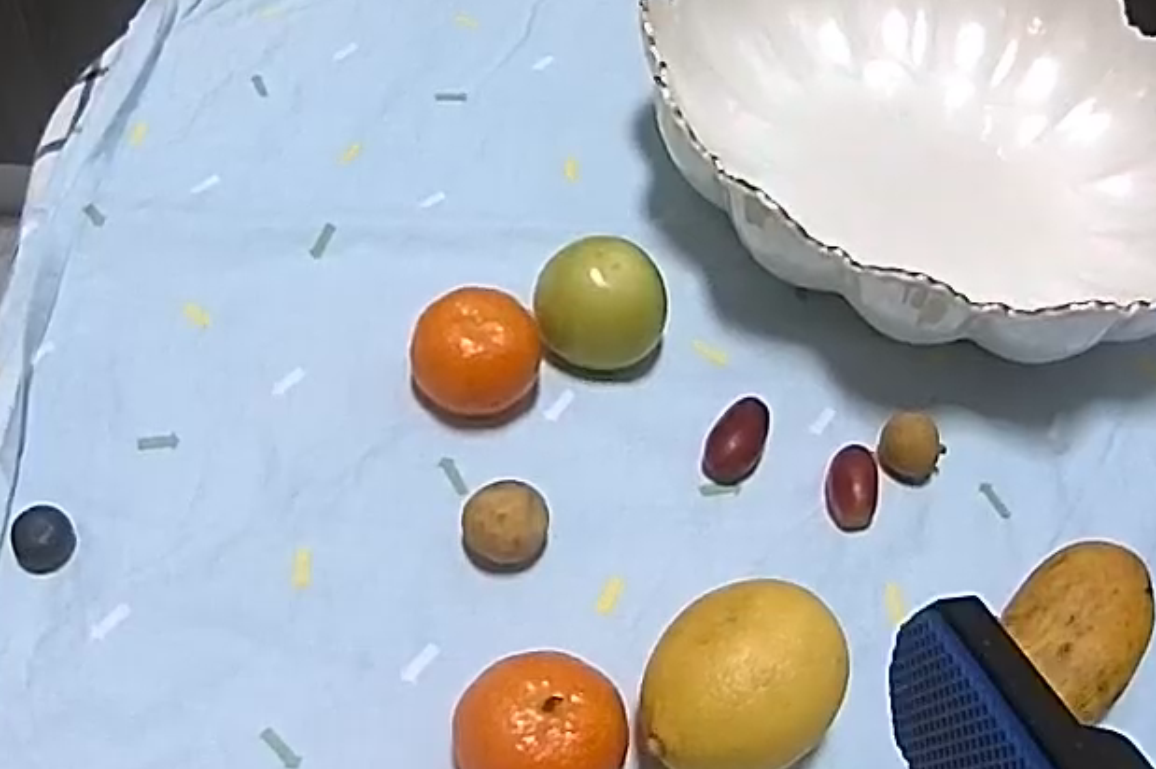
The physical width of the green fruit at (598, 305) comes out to 46 mm.
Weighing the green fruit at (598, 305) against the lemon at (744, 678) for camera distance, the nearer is the lemon.
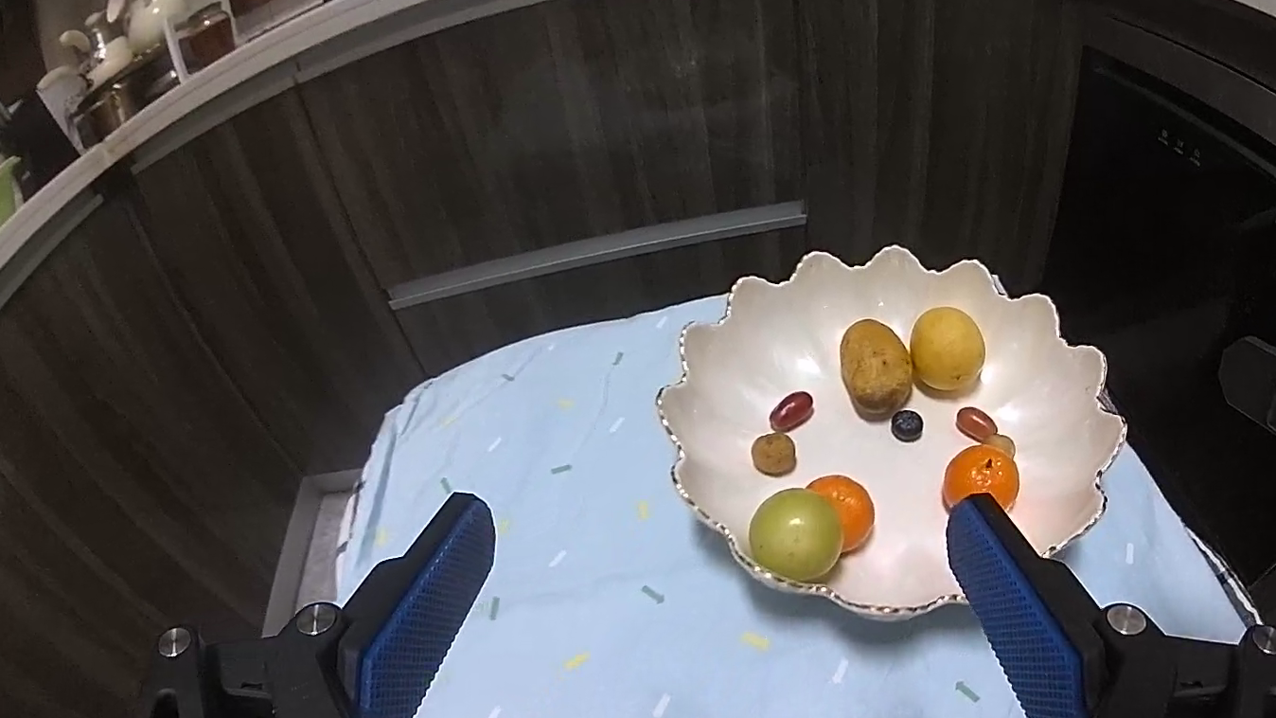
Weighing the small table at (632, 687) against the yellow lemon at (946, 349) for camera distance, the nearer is the small table.
